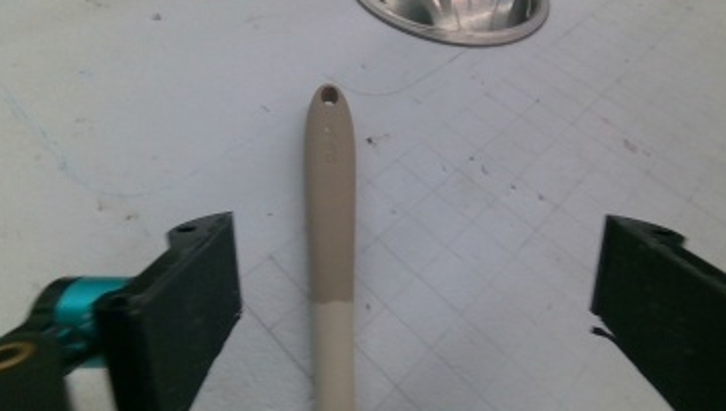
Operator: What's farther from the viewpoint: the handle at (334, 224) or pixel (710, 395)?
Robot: The handle at (334, 224).
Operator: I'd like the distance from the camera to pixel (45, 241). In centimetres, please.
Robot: Approx. 17.7 centimetres.
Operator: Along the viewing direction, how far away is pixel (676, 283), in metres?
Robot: Approx. 0.073 metres.
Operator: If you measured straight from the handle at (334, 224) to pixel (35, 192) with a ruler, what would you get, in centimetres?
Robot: Approx. 12.8 centimetres.
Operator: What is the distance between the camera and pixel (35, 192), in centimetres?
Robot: Approx. 18.9 centimetres.
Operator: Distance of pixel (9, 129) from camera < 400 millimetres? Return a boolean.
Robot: True
